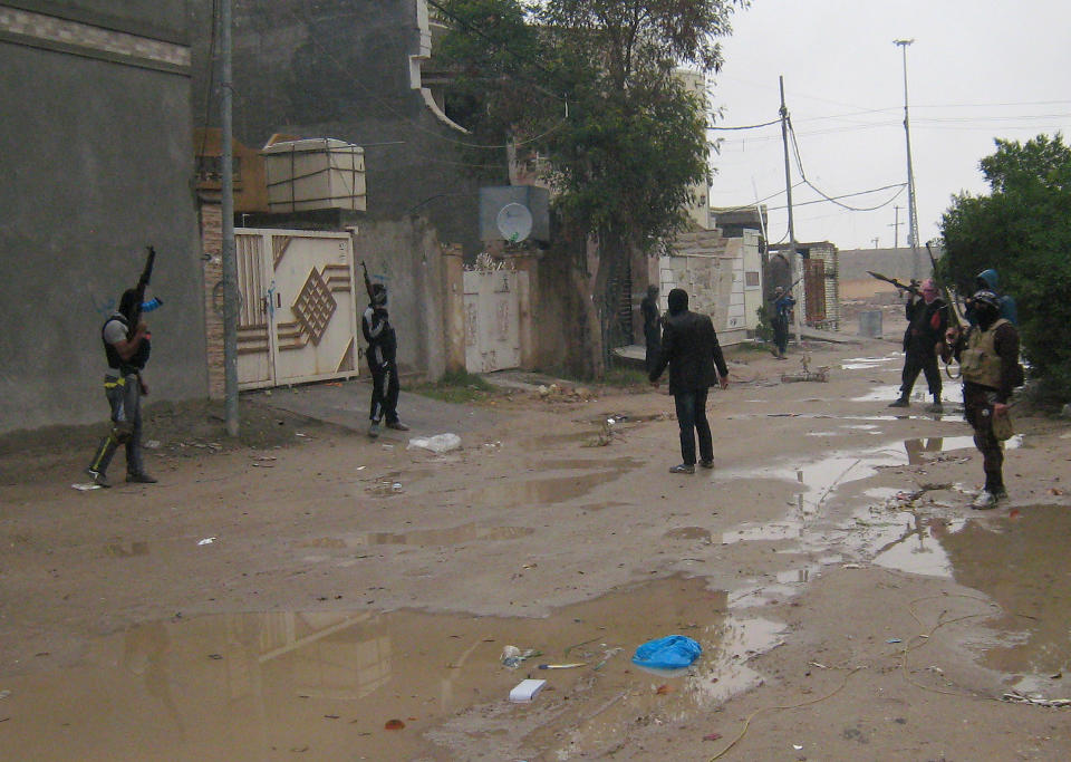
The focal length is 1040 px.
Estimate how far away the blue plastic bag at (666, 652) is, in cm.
489.1
